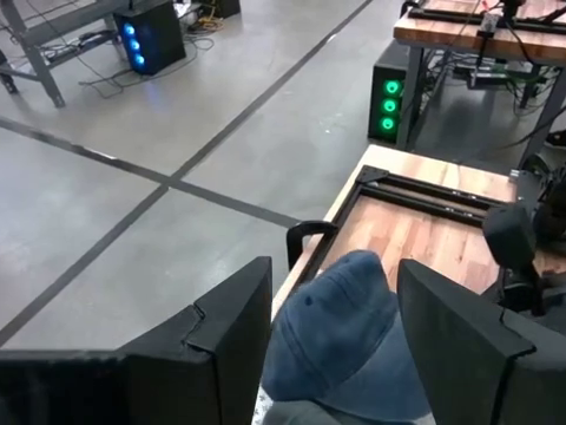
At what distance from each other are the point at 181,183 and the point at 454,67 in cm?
195.7

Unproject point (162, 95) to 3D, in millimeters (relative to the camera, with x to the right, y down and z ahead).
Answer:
(-928, -904, 2993)

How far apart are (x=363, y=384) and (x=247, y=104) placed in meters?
2.667

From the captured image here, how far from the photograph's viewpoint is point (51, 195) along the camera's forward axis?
2237 mm

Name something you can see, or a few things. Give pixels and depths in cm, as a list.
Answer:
- blue hat [342, 325]: 34.8 cm

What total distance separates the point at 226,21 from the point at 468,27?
3.141m

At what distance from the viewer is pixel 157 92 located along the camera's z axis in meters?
3.028

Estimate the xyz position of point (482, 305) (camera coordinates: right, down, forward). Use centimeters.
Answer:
(4.0, 1.9, 7.4)

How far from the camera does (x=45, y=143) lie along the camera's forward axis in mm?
2629

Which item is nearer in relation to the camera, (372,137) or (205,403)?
(205,403)

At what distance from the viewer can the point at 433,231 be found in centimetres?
73.4

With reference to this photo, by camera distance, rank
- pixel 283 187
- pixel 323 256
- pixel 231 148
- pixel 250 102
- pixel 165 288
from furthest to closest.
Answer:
pixel 250 102 > pixel 231 148 > pixel 283 187 > pixel 165 288 > pixel 323 256

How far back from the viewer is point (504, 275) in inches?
12.55

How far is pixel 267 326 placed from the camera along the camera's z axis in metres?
0.095

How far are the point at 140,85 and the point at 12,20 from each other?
86.6 cm

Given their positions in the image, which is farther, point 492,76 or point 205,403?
point 492,76

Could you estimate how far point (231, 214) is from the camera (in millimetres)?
2024

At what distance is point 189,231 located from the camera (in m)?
1.955
